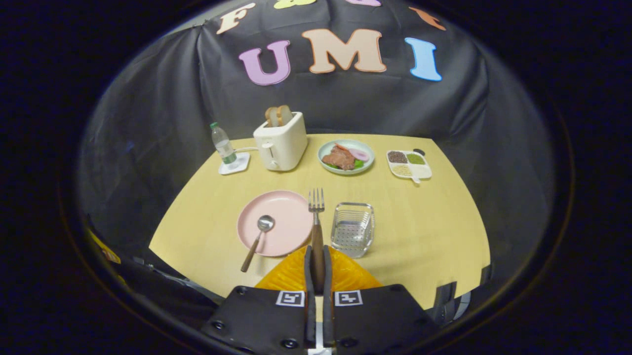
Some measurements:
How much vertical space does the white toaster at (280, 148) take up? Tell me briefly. It's 17.3 cm tall.
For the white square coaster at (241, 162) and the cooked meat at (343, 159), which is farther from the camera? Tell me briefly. I'd go with the white square coaster.
